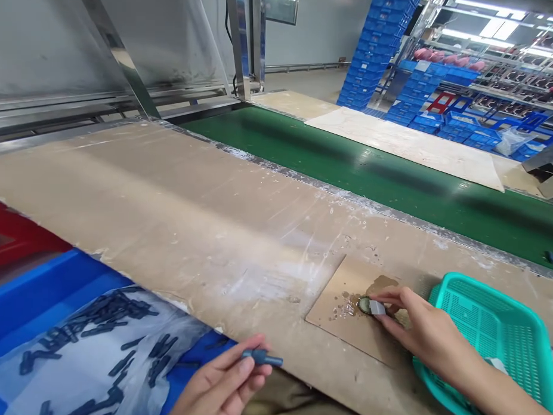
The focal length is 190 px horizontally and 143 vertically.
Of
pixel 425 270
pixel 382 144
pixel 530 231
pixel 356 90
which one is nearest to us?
pixel 425 270

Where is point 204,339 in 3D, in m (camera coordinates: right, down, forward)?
(-0.147, 0.370, 0.431)

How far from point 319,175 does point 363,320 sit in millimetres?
433

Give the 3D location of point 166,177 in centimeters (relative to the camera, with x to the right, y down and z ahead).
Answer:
(-24.0, -8.9, 47.4)

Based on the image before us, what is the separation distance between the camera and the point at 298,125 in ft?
2.498

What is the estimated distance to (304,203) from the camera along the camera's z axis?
17.40 inches

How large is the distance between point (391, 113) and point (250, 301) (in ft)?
10.917

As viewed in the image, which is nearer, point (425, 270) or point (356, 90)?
point (425, 270)

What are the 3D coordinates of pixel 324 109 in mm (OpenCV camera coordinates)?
(246, -642, 914)

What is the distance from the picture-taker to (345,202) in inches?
17.81

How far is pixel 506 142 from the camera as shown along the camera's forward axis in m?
2.374

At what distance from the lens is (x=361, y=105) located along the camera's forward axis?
2556 mm

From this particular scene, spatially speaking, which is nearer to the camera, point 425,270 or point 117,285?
point 425,270

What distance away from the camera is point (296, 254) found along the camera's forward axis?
13.86 inches

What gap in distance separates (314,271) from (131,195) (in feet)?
1.343

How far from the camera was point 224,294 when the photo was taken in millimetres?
304

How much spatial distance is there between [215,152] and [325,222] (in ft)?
1.324

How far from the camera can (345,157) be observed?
617 millimetres

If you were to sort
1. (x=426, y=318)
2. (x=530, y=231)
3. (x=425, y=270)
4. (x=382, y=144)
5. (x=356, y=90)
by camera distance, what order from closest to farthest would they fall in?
1. (x=426, y=318)
2. (x=425, y=270)
3. (x=530, y=231)
4. (x=382, y=144)
5. (x=356, y=90)

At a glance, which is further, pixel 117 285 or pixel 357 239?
pixel 117 285

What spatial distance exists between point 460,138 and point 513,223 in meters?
3.158

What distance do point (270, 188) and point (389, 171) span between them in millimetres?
409

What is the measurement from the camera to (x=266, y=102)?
0.886m
